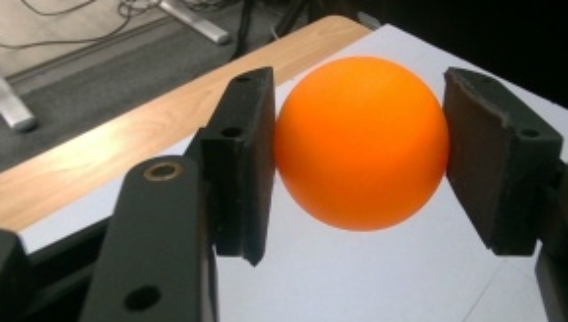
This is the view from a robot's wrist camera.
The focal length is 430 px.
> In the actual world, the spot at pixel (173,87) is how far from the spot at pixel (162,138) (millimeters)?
1221 mm
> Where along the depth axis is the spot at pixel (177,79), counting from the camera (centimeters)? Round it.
168 cm
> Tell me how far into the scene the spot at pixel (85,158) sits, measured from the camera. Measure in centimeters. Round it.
46 cm
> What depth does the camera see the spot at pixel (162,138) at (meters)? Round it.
0.48 m
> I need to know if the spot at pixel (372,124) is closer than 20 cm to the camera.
yes
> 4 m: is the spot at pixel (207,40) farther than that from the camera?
no
